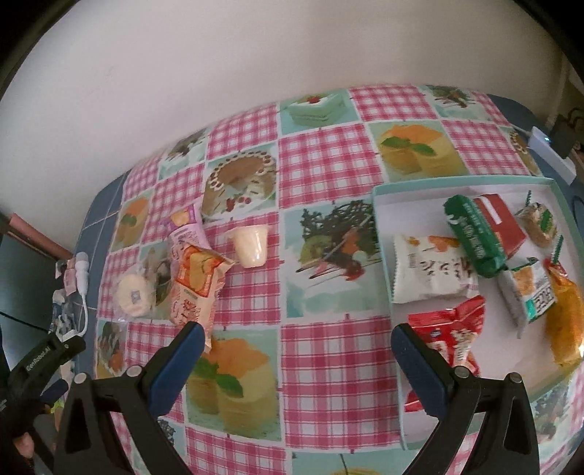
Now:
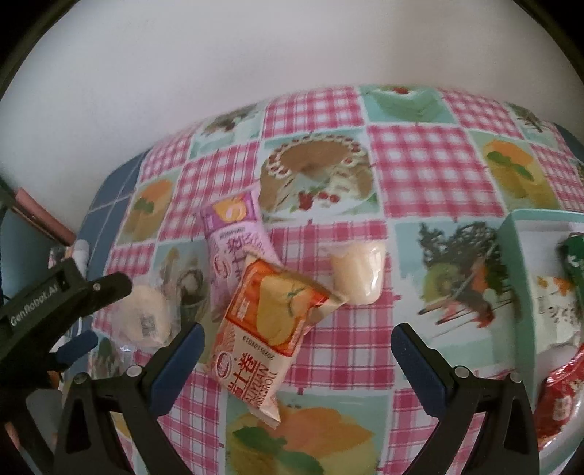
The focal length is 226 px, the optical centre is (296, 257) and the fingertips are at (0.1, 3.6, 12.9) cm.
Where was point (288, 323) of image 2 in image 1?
[202, 277]
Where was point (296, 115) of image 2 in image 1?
[230, 137]
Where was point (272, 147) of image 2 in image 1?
[213, 166]
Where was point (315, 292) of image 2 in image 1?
[216, 258]
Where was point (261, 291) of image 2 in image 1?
[190, 262]
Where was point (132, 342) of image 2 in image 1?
[126, 313]
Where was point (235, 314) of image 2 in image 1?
[179, 277]
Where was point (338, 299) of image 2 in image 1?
[228, 262]
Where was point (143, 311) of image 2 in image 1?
[132, 289]
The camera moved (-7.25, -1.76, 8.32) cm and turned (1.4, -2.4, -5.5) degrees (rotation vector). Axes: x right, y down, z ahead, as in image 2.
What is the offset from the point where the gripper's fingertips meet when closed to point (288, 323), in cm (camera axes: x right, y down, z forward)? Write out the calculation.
In image 1: (202, 277)
Lens distortion: too large to triangulate
Estimated depth: about 10.7 cm
Right of the camera = (x - centre x) * depth / focal length = (288 - 296) * 10.7 / 226 = -0.4 cm
Down from the camera = (y - centre y) * depth / focal length = (323 - 257) * 10.7 / 226 = 3.1 cm
Offset = (right, down, depth) - fingertips = (-0.4, 3.1, 10.7) - (0.1, 3.6, 12.9) = (-0.5, -0.5, -2.2) cm
Would the fingertips close on that exact spot? yes
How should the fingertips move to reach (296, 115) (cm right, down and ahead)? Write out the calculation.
In image 1: (230, 137)
Lens distortion: too large to triangulate
Estimated depth: about 23.3 cm
Right of the camera: about 0.0 cm
Down from the camera: about -17.1 cm
Offset = (right, down, depth) - fingertips = (0.0, -17.1, 23.3) - (0.1, 3.6, 12.9) = (-0.1, -20.7, 10.4) cm
Would the fingertips close on that exact spot? no
